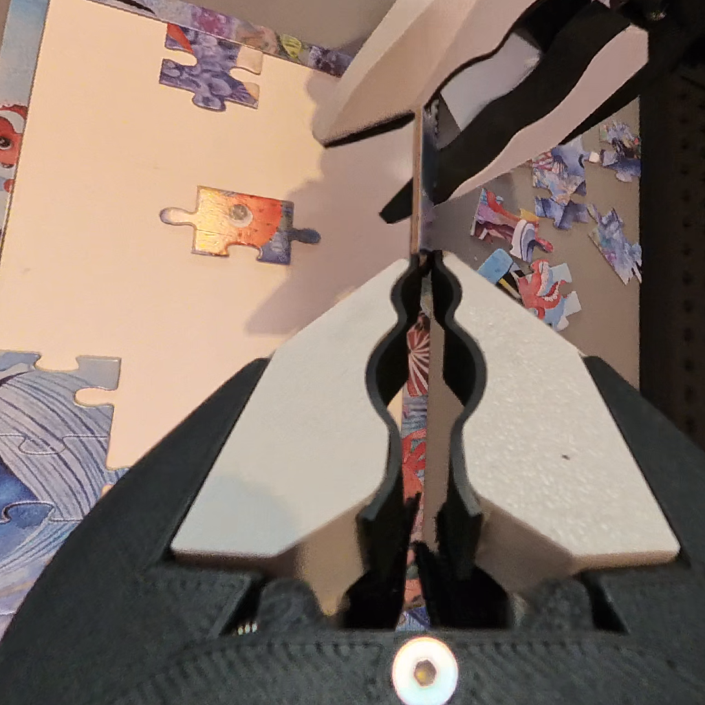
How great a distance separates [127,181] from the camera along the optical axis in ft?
0.849

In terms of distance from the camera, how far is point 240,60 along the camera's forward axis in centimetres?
27.7

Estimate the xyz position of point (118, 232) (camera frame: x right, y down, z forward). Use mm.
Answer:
(-105, -58, 257)

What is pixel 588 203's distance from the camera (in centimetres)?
34.5

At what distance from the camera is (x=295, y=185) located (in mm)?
283

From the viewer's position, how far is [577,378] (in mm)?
86

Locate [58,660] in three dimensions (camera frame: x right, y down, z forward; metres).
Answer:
(-0.029, 0.031, 0.062)

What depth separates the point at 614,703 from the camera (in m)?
0.047

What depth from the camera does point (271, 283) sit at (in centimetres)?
27.5

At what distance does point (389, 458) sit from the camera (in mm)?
77

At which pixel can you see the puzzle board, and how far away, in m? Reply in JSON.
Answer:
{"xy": [111, 229], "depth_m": 0.256}
